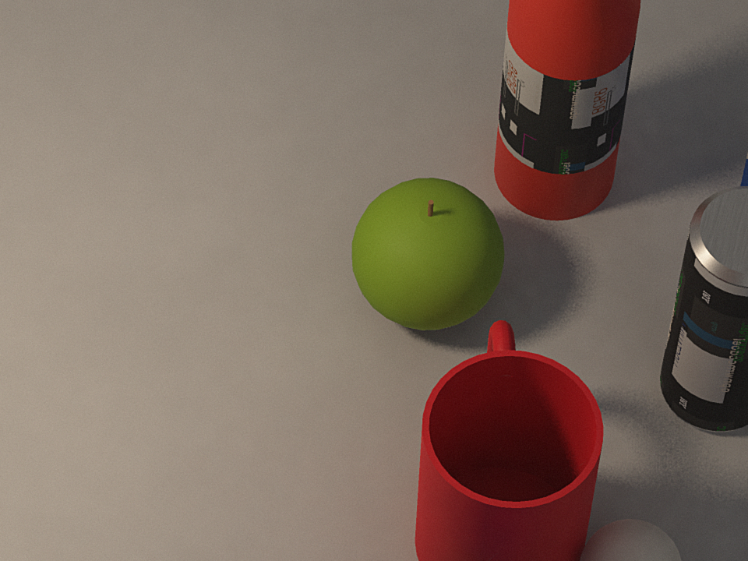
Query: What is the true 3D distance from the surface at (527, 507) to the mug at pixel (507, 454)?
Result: about 0.4 feet
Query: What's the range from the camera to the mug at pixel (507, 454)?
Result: about 4.2 feet
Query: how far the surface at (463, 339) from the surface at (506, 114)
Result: about 0.4 feet
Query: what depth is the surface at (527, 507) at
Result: about 3.9 feet
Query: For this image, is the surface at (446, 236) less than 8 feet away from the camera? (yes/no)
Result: yes
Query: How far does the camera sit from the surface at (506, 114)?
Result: about 4.4 feet
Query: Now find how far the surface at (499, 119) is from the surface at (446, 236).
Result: about 0.3 feet
